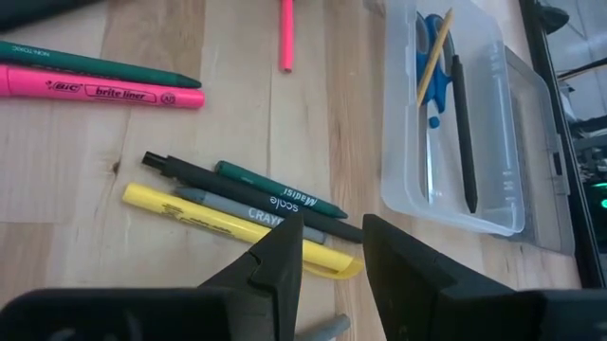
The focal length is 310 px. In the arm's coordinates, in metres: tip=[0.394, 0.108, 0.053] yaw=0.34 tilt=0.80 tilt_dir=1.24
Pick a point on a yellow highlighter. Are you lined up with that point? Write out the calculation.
Yellow highlighter: pixel (218, 223)
Going straight down, the gripper lands at: (255, 232)
Offset right in the picture ≈ -0.023 m
Offset up in the picture ≈ 0.004 m
Picture right, in the arm's axes = (cos(yaw), sin(yaw)) = (cos(0.34), sin(0.34)) = (0.943, 0.333)
Picture up, in the arm's axes = (-sin(yaw), cos(yaw)) = (-0.333, 0.943)
Move = offset right × picture right + offset up × picture up = -0.023 × (0.943, 0.333) + 0.004 × (-0.333, 0.943) = (-0.023, -0.004) m
New position = tip + move = (0.394, 0.108) + (-0.023, -0.004) = (0.371, 0.104) m
Distance to move = √((-0.023)² + (-0.004)²) = 0.023 m
Lined up (within 0.02 m)? 0.023 ≥ 0.02, so no
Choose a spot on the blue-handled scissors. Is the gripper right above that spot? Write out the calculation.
Blue-handled scissors: pixel (440, 89)
Going straight down, the gripper lands at: (255, 232)
Offset right in the picture ≈ 0.167 m
Offset up in the picture ≈ 0.129 m
Picture right, in the arm's axes = (cos(yaw), sin(yaw)) = (cos(0.34), sin(0.34)) = (0.943, 0.333)
Picture up, in the arm's axes = (-sin(yaw), cos(yaw)) = (-0.333, 0.943)
Move = offset right × picture right + offset up × picture up = 0.167 × (0.943, 0.333) + 0.129 × (-0.333, 0.943) = (0.115, 0.177) m
New position = tip + move = (0.394, 0.108) + (0.115, 0.177) = (0.509, 0.285) m
Distance to move = √(0.115² + 0.177²) = 0.211 m
Lined up (within 0.02 m)? 0.211 ≥ 0.02, so no
